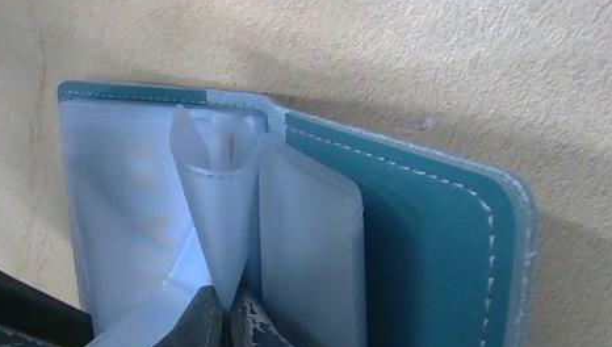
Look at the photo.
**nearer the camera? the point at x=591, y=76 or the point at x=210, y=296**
point at x=591, y=76

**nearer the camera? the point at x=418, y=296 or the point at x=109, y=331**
point at x=418, y=296

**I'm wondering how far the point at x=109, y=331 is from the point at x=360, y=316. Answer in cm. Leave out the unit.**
8.0

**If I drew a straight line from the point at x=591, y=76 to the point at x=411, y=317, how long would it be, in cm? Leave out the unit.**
5.4

